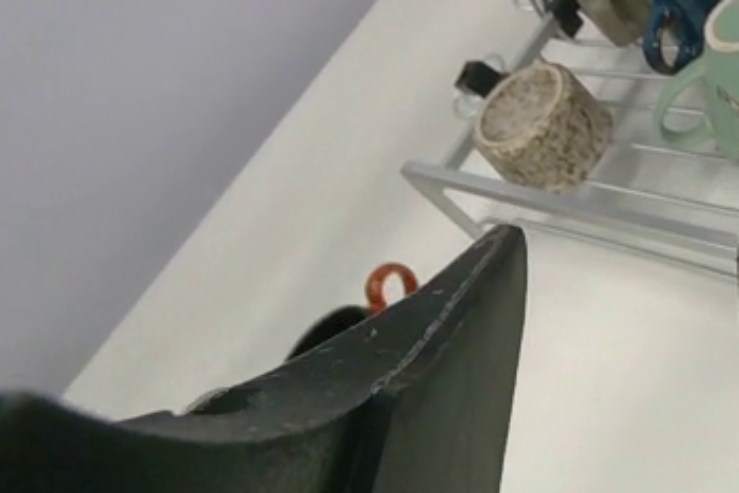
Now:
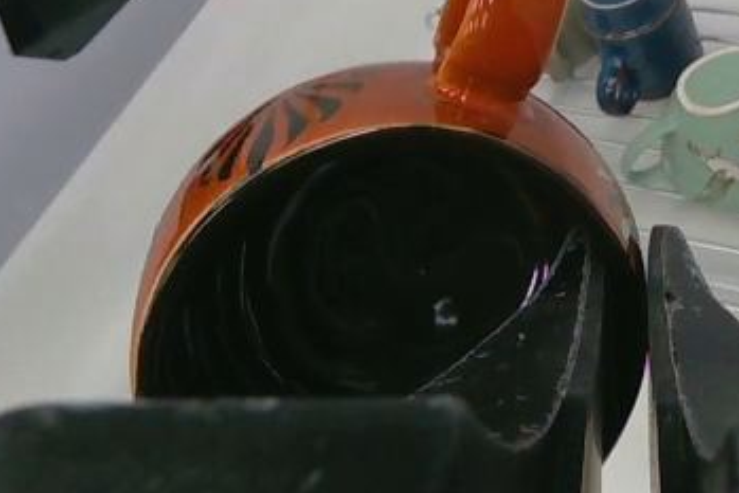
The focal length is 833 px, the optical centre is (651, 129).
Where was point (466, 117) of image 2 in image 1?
moved
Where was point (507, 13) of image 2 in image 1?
moved
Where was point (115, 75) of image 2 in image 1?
[291, 79]
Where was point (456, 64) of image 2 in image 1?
moved
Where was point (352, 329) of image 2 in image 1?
moved
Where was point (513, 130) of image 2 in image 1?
moved
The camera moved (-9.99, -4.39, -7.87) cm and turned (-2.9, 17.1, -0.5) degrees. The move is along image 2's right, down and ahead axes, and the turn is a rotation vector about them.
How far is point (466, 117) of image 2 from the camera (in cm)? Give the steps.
Match in image 1: it moved, so can't triangulate
Depth ≈ 11.9 cm
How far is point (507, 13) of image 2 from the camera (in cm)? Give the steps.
Match in image 1: it moved, so can't triangulate
Depth ≈ 11.5 cm
